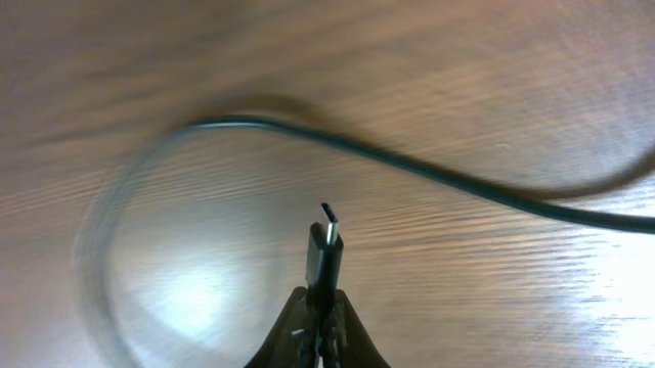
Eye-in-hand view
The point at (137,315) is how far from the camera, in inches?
The depth is 7 inches.
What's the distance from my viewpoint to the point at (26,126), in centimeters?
17 centimeters from the camera.
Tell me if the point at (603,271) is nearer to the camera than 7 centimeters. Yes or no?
No.
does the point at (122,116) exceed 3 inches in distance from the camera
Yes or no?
Yes.
